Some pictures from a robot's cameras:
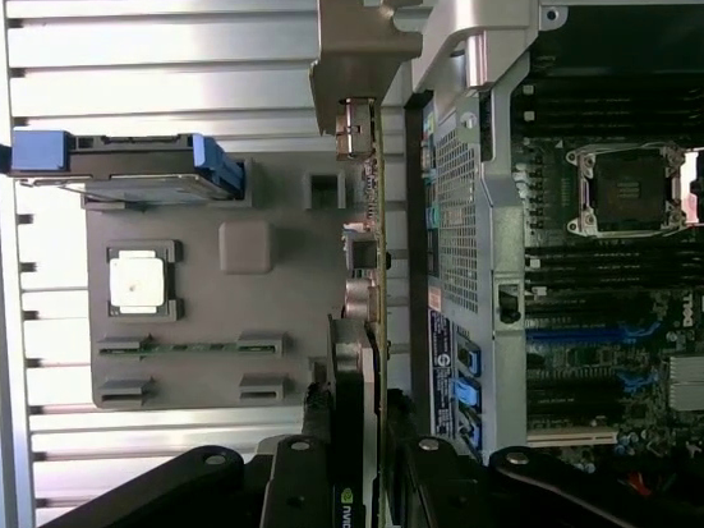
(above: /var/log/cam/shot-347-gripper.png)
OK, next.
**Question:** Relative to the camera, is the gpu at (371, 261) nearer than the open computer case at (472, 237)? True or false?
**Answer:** true

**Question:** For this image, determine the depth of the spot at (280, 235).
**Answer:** around 0.412 m

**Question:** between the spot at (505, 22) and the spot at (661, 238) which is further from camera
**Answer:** the spot at (661, 238)

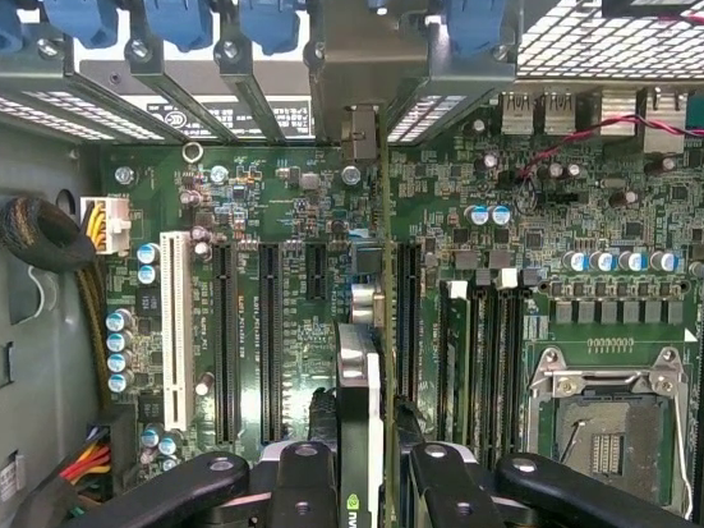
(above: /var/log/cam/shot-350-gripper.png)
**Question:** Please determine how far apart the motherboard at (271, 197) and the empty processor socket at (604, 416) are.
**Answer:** around 0.184 m

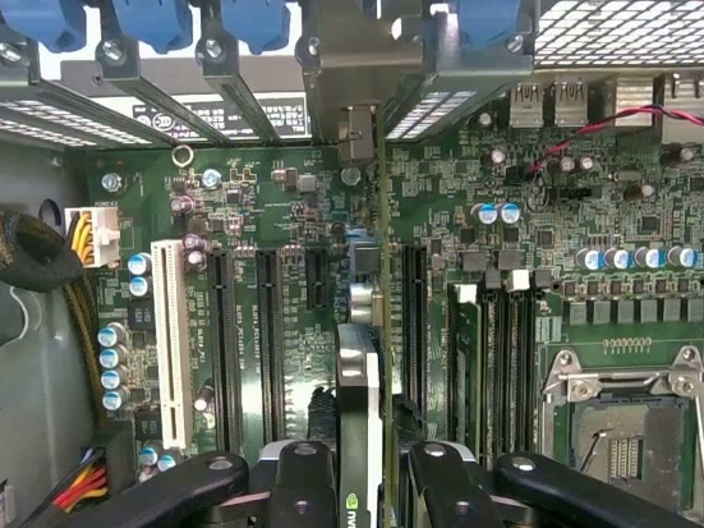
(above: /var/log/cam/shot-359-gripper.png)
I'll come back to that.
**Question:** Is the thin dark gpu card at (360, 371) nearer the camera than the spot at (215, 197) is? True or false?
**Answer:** true

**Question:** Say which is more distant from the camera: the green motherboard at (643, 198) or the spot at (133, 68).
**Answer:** the green motherboard at (643, 198)

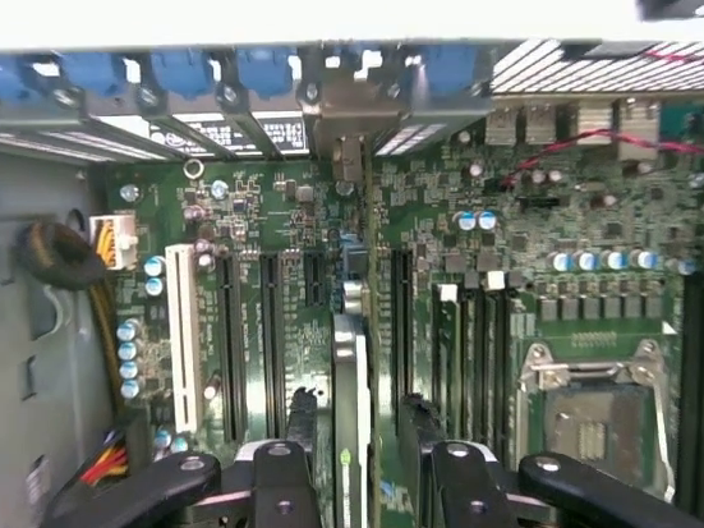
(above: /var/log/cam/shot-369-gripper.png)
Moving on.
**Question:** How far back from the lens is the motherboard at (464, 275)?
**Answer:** around 0.226 m

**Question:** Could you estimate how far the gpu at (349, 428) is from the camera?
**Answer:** around 0.168 m

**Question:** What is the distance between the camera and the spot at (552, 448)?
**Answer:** around 0.254 m

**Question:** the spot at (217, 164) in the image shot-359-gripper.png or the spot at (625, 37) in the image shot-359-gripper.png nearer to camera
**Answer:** the spot at (625, 37) in the image shot-359-gripper.png

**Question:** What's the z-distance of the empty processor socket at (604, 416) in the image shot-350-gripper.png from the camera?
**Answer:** around 0.238 m

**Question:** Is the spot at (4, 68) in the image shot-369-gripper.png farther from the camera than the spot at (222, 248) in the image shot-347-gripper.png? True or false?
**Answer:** false

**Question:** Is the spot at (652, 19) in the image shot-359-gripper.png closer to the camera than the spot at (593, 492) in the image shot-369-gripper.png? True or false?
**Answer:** false

